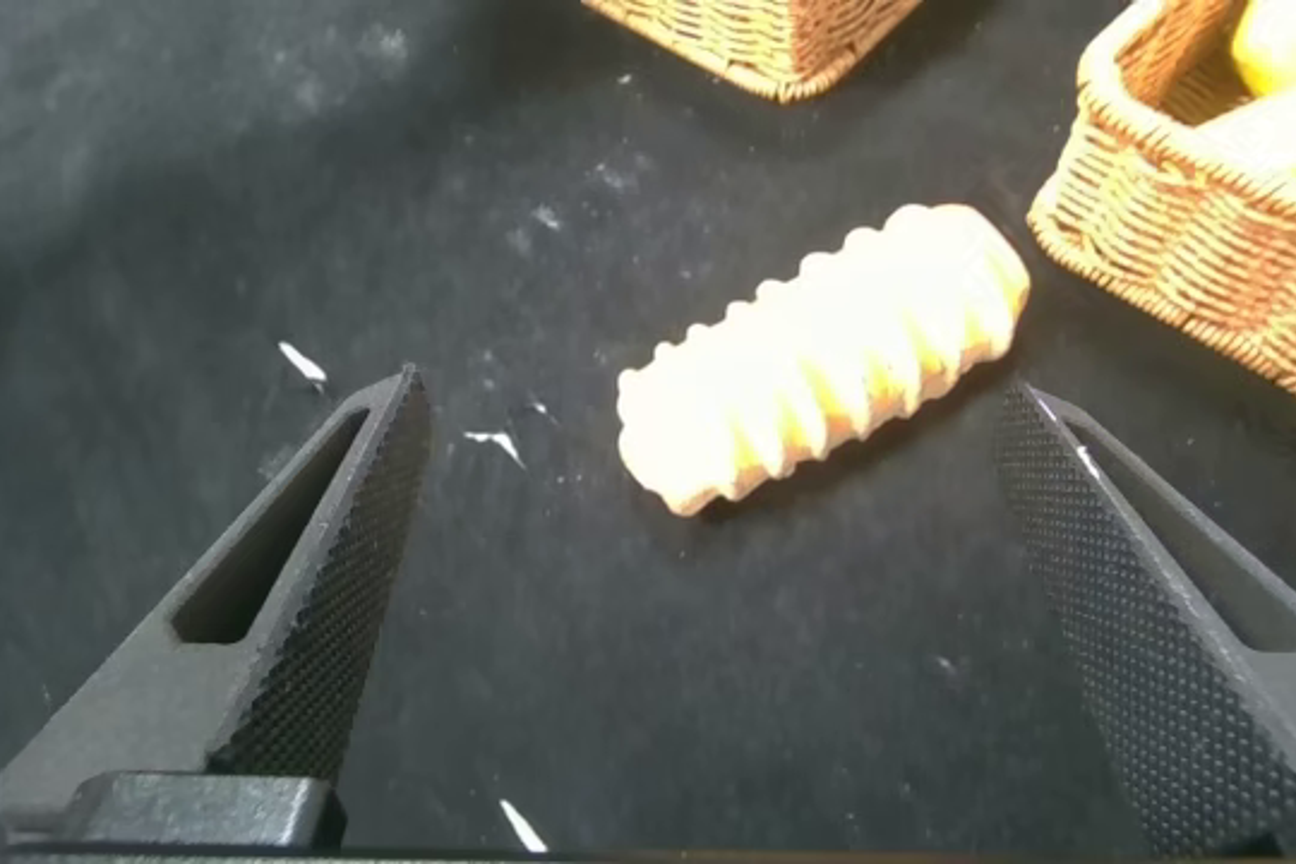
How wide is the ridged orange-and-cream bread roll @ x=853, y=344, so I know how far to open the claw, in m?
0.062

Quick question, how long is the ridged orange-and-cream bread roll @ x=853, y=344, in m?
0.146

